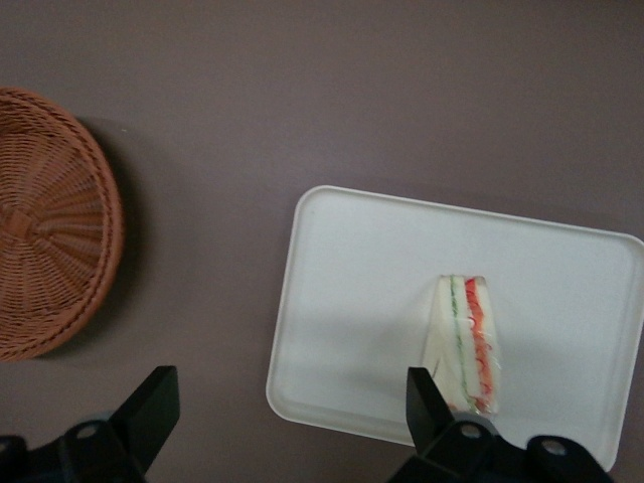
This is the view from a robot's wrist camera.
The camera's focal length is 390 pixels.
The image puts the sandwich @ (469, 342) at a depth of three hundred sixty-nine millimetres.
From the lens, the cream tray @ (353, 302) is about four hundred thirty-four millimetres away.
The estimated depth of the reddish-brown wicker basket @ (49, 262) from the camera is four hundred forty-eight millimetres.
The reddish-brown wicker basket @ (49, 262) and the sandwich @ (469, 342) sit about four hundred sixty-seven millimetres from each other.
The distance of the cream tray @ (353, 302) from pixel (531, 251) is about one hundred ninety-nine millimetres.
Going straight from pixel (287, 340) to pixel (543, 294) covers two hundred eighty-four millimetres.
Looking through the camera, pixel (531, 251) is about four hundred sixteen millimetres away.
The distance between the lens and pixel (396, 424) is four hundred thirty-two millimetres.
